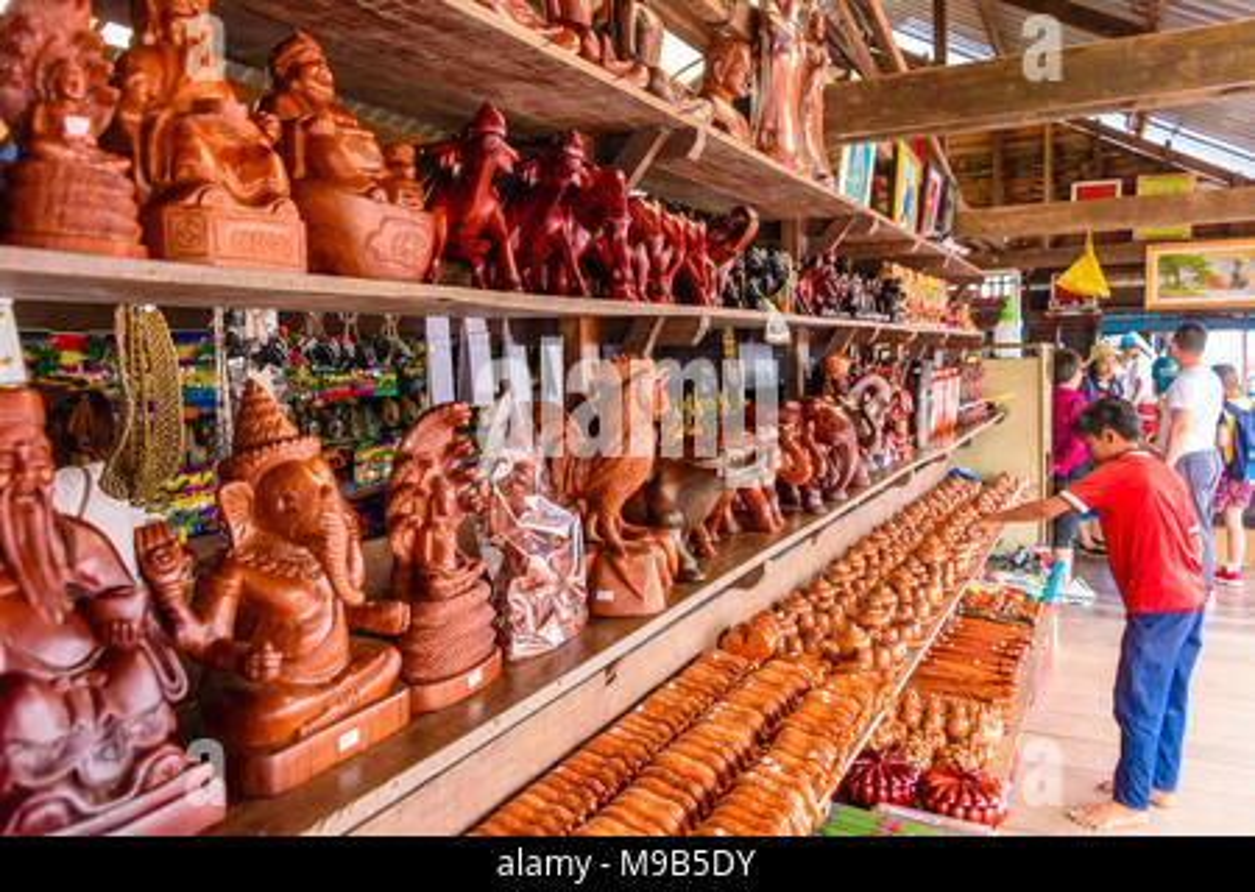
Which is closer to the camera if you compare the hanging ornament at pixel 146,408 and the price tag at pixel 439,360?
Answer: hanging ornament
Between the two, the hanging ornament at pixel 146,408 and the price tag at pixel 439,360, which is the larger?
Answer: hanging ornament
Does the price tag at pixel 439,360 fit in 6.2 centimetres of space side to side?
Answer: yes
